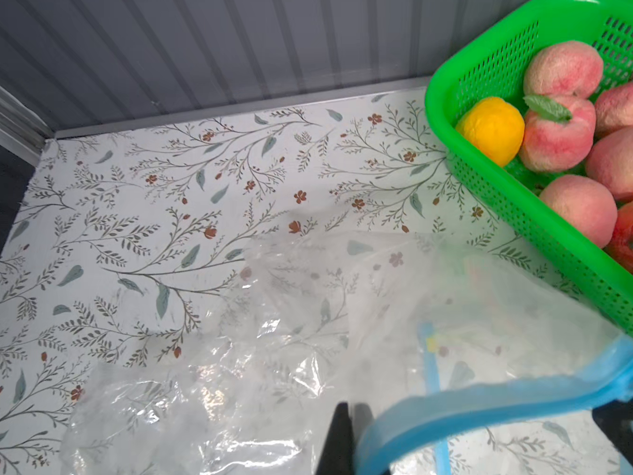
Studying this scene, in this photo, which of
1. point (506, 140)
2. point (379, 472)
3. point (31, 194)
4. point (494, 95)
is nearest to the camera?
point (379, 472)

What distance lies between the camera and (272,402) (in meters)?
0.315

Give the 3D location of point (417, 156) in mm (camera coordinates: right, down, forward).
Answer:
(128, -96, 389)

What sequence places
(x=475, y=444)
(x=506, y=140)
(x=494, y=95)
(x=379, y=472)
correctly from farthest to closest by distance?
(x=494, y=95)
(x=506, y=140)
(x=475, y=444)
(x=379, y=472)

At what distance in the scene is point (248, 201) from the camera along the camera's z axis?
415 mm

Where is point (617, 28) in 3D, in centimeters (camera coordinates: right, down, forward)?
(32.3, -21.1, 30.4)

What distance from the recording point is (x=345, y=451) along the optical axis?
73 millimetres

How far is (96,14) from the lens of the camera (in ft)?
1.323

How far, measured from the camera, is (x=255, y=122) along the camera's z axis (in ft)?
1.533

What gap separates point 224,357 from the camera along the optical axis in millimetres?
343

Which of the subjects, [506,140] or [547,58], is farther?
[547,58]

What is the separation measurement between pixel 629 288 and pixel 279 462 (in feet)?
1.024

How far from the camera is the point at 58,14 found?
1.332 feet

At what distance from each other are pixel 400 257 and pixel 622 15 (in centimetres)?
33.2

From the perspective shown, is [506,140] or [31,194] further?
[31,194]

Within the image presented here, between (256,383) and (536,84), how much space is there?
1.380ft

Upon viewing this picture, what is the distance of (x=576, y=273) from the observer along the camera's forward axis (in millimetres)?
262

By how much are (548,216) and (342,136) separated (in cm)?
27.0

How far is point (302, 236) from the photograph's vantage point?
0.378 m

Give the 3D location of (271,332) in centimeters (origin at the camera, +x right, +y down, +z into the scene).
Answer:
(-4.5, 9.4, 34.2)

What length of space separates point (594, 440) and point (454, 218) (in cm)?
22.5

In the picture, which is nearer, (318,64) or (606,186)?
(606,186)

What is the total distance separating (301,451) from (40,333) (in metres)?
0.327
